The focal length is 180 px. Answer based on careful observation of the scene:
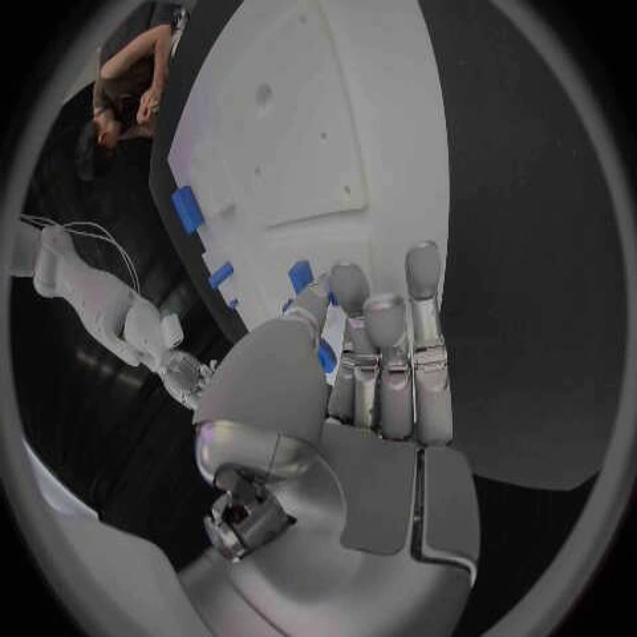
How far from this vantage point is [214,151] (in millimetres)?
142

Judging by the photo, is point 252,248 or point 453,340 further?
point 252,248

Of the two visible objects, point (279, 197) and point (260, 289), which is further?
point (260, 289)

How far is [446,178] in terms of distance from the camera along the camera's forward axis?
7.0 centimetres

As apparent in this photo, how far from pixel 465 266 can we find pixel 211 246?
1.173 ft

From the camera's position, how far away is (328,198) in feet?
0.361

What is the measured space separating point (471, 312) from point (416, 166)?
0.295 feet

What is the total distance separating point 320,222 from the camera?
0.439 ft

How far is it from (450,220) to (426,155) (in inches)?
1.35

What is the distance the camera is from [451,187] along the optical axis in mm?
74

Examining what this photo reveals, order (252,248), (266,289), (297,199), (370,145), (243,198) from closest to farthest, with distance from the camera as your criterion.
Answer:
(370,145) → (297,199) → (243,198) → (252,248) → (266,289)

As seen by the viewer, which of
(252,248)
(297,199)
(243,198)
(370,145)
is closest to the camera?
(370,145)

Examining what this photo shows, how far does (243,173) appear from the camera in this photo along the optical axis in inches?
5.53

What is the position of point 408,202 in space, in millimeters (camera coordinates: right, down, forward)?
(51, -55, 90)

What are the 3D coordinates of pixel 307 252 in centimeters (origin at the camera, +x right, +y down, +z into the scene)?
(-1.2, -4.6, 15.1)

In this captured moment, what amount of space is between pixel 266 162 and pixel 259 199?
0.033 meters

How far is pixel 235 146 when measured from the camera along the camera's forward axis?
126 mm

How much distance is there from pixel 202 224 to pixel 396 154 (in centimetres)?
31.6

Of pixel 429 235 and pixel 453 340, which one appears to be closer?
pixel 429 235

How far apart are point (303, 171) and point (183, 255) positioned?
1.869 feet

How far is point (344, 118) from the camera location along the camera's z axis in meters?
0.075

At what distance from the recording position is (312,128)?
0.282 ft

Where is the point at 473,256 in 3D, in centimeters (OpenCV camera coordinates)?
(9.5, -3.1, 8.6)
